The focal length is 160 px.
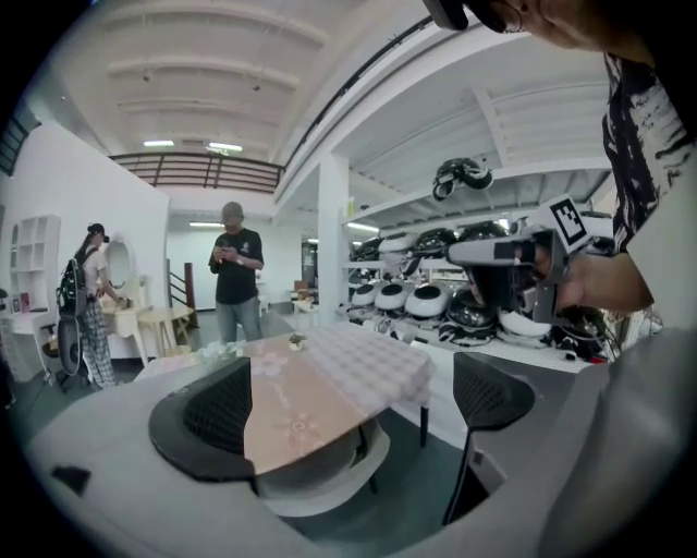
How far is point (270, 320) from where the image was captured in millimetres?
3191

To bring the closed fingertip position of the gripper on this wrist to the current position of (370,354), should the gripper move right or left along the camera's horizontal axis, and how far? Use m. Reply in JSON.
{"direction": "right", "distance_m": 0.070}

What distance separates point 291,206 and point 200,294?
10.514 feet

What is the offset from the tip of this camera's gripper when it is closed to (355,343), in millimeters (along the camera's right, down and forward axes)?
(5, 272, 678)

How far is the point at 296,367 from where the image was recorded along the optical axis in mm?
585

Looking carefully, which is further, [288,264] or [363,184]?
[288,264]

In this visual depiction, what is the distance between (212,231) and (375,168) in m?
4.111

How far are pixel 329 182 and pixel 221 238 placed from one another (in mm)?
1184

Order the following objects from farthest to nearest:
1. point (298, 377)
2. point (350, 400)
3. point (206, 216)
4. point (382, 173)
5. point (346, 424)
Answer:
1. point (206, 216)
2. point (382, 173)
3. point (298, 377)
4. point (350, 400)
5. point (346, 424)

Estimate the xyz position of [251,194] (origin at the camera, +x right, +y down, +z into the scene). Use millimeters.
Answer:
(-2216, -1825, 3036)

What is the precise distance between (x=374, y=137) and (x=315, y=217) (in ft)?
10.658

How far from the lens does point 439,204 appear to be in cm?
102.1

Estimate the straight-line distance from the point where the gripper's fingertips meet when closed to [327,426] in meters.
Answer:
0.394

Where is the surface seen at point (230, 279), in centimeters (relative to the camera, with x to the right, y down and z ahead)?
(-101.3, 1.0, 118.4)

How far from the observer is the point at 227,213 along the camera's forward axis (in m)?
1.093

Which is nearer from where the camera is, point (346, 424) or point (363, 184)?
point (346, 424)

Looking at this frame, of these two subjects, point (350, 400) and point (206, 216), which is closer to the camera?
point (350, 400)

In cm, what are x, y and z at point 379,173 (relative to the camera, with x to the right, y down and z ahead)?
(41.5, -164.1, 232.4)

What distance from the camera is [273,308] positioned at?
13.454 feet

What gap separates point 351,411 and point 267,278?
459.4 centimetres

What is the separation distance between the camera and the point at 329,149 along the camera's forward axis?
1492mm

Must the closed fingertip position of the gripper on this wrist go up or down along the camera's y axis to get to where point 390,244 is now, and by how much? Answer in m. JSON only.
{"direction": "up", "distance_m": 0.303}

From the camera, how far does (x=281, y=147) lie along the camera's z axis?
13.121ft

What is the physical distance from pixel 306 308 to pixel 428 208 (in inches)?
81.71

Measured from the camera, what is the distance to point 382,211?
1200mm

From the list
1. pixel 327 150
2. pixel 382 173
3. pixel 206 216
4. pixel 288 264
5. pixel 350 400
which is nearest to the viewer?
pixel 350 400

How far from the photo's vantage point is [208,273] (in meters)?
3.389
